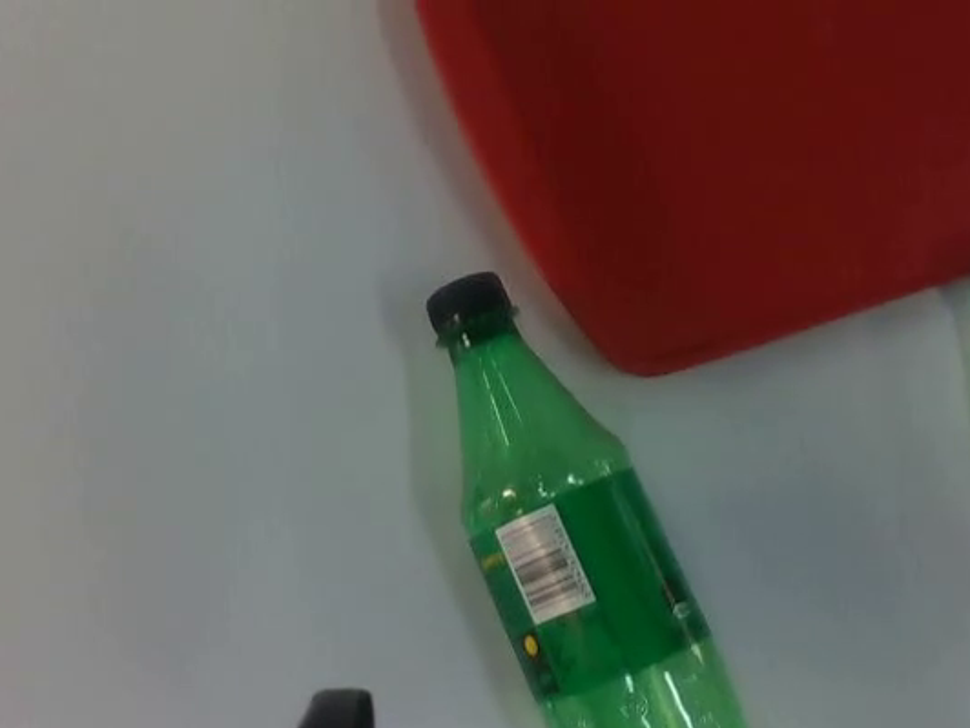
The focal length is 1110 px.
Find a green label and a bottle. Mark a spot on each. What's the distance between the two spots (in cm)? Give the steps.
Green label: at (588, 588), depth ≈ 36.1 cm
Bottle: at (608, 630), depth ≈ 35.9 cm
Gap across the image ≈ 1.4 cm
Depth gap = 36.1 - 35.9 = 0.2 cm
Straight-line distance = √(gap across the image² + depth gap²) = √(1.4² + 0.2²) = 1.4 cm
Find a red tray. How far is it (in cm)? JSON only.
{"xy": [724, 174], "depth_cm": 47.6}
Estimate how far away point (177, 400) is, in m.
0.404
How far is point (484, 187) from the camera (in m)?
0.454
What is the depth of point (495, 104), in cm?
43.3
